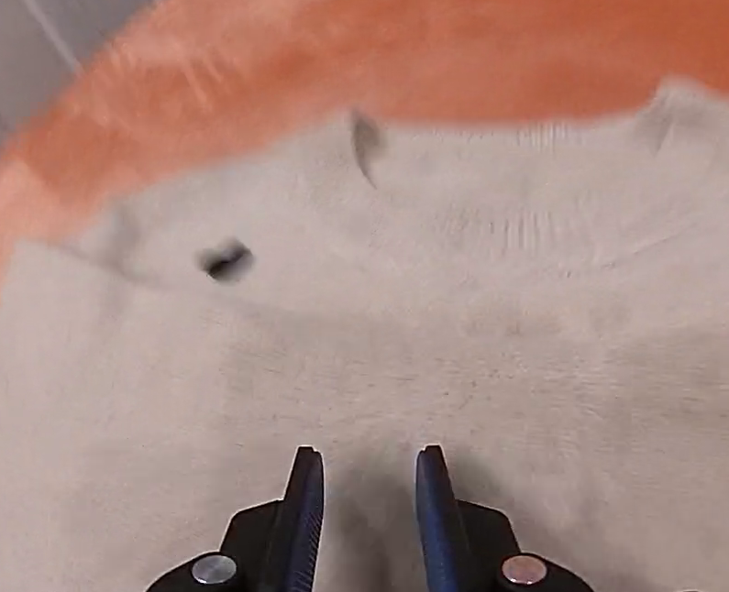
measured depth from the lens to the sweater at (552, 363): 6 in
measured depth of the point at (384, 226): 8 in
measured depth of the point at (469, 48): 12 in
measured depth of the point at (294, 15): 17 in
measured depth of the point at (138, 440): 7 in
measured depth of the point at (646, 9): 11 in
